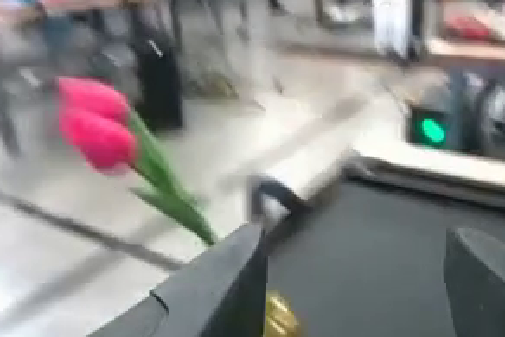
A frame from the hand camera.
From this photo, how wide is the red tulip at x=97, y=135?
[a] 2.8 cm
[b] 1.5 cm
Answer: a
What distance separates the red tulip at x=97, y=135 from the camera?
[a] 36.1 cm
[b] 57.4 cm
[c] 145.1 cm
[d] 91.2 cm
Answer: a
